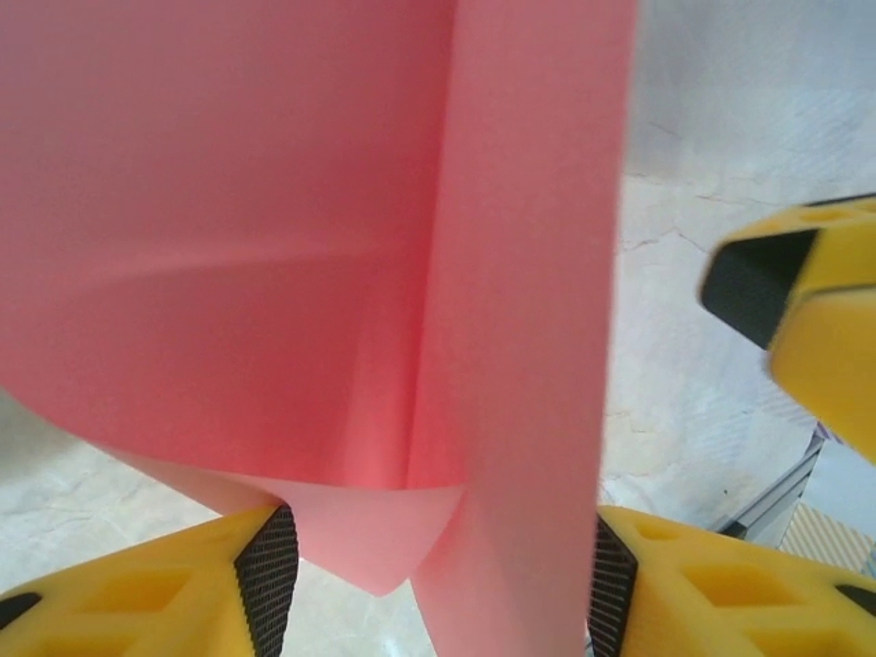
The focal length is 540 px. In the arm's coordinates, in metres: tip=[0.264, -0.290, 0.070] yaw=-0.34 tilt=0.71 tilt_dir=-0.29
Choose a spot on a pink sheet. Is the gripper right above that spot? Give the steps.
Pink sheet: at (308, 232)
Where the gripper would land: (293, 411)
Gap right in the picture ≈ 0.009 m
Gap up in the picture ≈ 0.041 m
Picture right, in the arm's axes = (cos(yaw), sin(yaw)) = (cos(-0.34), sin(-0.34)) = (0.943, -0.333)
Picture up, in the arm's axes = (-sin(yaw), cos(yaw)) = (0.333, 0.943)
Move = gap right × picture right + gap up × picture up = 0.009 × (0.943, -0.333) + 0.041 × (0.333, 0.943) = (0.022, 0.036) m
New position = tip + move = (0.264, -0.290) + (0.022, 0.036) = (0.286, -0.254) m
Length of the move = √(0.022² + 0.036²) = 0.042 m
Lined up (within 0.02 m)? 0.042 ≥ 0.02, so no
